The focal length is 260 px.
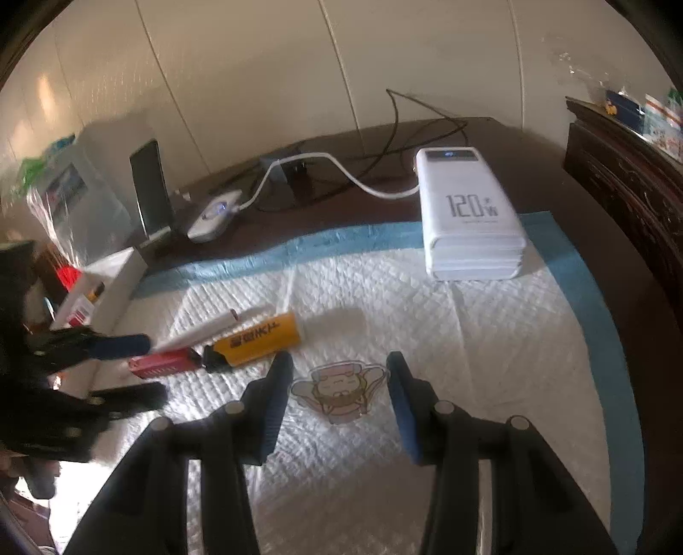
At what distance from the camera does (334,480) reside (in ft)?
0.36

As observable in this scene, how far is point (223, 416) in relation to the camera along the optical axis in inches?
2.77

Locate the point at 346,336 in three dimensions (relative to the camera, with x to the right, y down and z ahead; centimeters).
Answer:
(0.5, 3.0, 16.5)

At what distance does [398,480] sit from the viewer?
0.332ft

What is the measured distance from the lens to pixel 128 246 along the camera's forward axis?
42.6 cm

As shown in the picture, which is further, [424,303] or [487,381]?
[424,303]

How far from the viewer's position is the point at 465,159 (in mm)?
201

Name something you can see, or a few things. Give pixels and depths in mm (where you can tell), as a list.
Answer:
- black cap [216,359]: 165 mm
- flat red stick [164,363]: 169 mm
- dark phone stand [150,192]: 338 mm
- white pen [209,329]: 197 mm
- white box [86,299]
- large white power bank [470,214]: 151 mm

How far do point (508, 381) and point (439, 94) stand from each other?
0.54 meters

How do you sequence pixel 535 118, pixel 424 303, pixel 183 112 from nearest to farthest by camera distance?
pixel 424 303 < pixel 535 118 < pixel 183 112

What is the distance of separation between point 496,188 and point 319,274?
154 mm

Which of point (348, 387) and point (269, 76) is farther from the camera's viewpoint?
point (269, 76)

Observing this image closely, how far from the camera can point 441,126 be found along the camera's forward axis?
39.0 centimetres

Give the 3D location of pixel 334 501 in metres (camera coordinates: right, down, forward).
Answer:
(-0.002, 0.107, 0.100)

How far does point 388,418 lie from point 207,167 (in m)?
0.69

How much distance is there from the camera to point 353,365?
0.12m

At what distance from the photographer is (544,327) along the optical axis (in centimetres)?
12.6

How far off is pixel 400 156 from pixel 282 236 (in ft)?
0.67
